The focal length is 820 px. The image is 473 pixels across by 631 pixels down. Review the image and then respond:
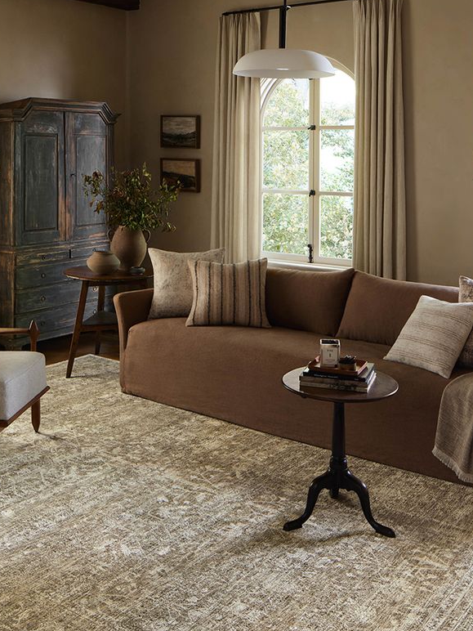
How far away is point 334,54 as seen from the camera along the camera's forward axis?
6.10 meters

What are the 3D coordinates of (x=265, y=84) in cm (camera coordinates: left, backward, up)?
(-24, -667, 187)

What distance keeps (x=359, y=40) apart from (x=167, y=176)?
2143mm

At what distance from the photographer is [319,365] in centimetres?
343

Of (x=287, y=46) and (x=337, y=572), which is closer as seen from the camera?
(x=337, y=572)

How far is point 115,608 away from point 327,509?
3.71 feet

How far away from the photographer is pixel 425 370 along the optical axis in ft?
13.2

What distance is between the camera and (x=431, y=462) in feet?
12.8

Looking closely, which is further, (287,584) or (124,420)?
(124,420)

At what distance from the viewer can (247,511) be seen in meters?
3.54

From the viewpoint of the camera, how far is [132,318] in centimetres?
523

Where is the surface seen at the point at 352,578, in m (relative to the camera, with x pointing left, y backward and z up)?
(-0.42, -2.99, -0.96)

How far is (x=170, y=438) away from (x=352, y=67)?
3191mm

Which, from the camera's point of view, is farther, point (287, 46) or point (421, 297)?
point (287, 46)

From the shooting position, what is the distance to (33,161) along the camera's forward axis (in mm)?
6146

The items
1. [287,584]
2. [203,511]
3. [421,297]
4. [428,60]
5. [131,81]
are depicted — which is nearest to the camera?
[287,584]

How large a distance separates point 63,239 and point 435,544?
4.14 m

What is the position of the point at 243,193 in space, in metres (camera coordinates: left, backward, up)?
(-0.06, -6.67, 0.99)

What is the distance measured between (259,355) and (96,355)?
198 centimetres

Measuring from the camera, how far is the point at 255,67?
12.5ft

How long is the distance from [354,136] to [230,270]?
1.69 m

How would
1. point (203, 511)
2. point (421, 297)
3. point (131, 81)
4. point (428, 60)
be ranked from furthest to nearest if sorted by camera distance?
point (131, 81) → point (428, 60) → point (421, 297) → point (203, 511)

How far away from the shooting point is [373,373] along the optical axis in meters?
3.50
